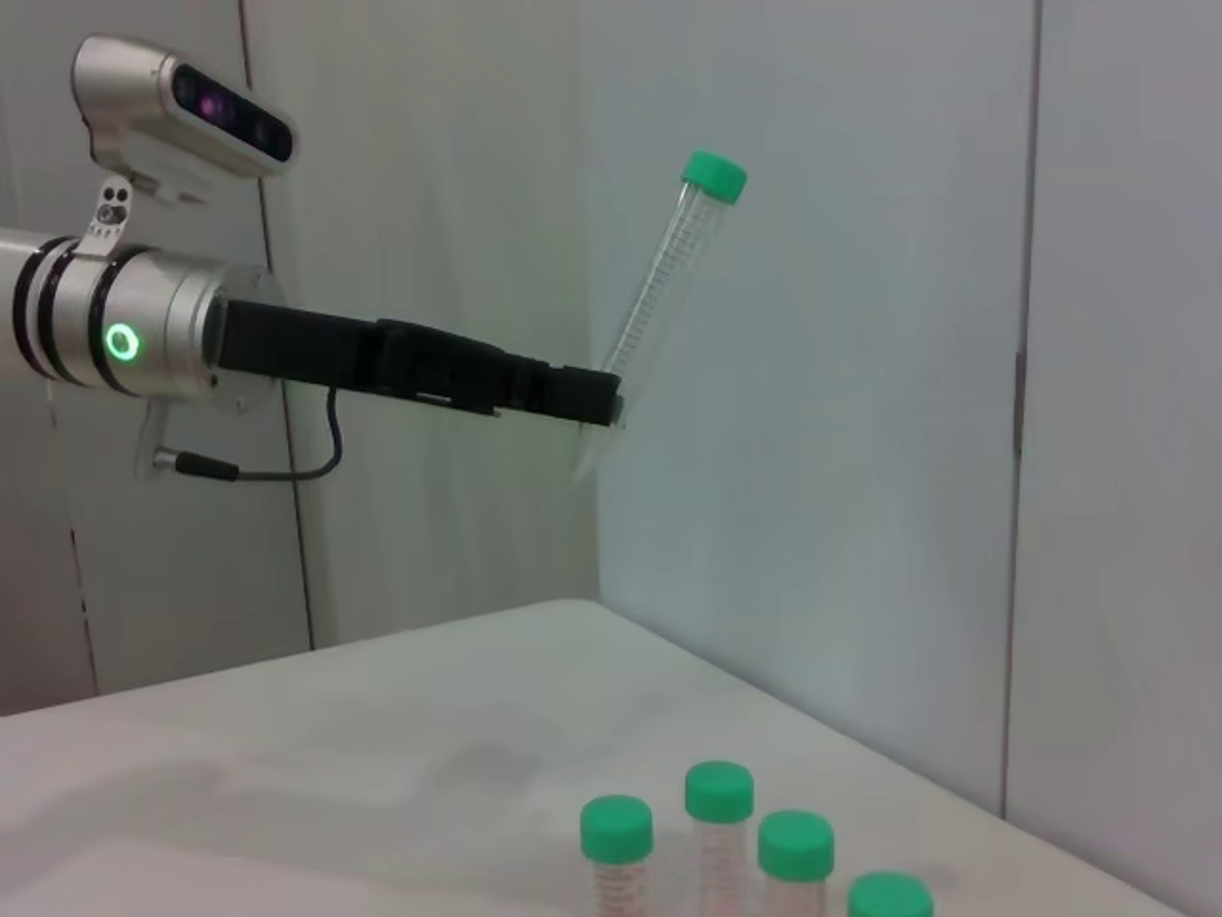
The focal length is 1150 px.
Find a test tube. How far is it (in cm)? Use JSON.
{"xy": [795, 839], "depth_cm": 31.5}
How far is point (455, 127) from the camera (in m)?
1.39
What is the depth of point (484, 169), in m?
1.33
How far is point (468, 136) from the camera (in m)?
1.36
